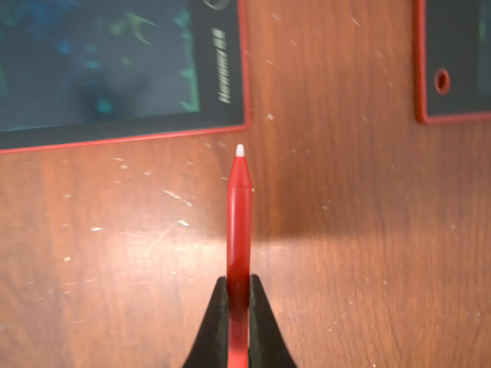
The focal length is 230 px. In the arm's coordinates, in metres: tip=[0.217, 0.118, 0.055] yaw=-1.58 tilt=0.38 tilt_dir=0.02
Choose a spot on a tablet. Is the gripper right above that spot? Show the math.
Tablet: pixel (71, 51)
Going straight down, the gripper lands at: (242, 291)
Error right in the image ≈ -0.097 m
Error up in the image ≈ 0.104 m
Image right, in the arm's axes = (cos(yaw), sin(yaw)) = (cos(-1.58), sin(-1.58)) = (-0.009, -1.000)
Image up, in the arm's axes = (-sin(yaw), cos(yaw)) = (1.000, -0.009)
Move = error right · image right + error up · image up = -0.097 · (-0.009, -1.000) + 0.104 · (1.000, -0.009) = (0.105, 0.096) m
Goal = tip + move = (0.217, 0.118) + (0.105, 0.096) = (0.322, 0.214) m
Distance to move = √(0.105² + 0.096²) = 0.142 m
Lined up (within 0.02 m)? 0.142 ≥ 0.02, so no
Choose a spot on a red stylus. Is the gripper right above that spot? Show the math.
Red stylus: pixel (238, 256)
Going straight down, the gripper lands at: (242, 291)
Error right in the image ≈ -0.001 m
Error up in the image ≈ 0.018 m
Image right, in the arm's axes = (cos(yaw), sin(yaw)) = (cos(-1.58), sin(-1.58)) = (-0.009, -1.000)
Image up, in the arm's axes = (-sin(yaw), cos(yaw)) = (1.000, -0.009)
Move = error right · image right + error up · image up = -0.001 · (-0.009, -1.000) + 0.018 · (1.000, -0.009) = (0.018, 0.001) m
Goal = tip + move = (0.217, 0.118) + (0.018, 0.001) = (0.235, 0.119) m
Distance to move = √(0.018² + 0.001²) = 0.018 m
Lined up (within 0.02 m)? 0.018 < 0.02, so yes
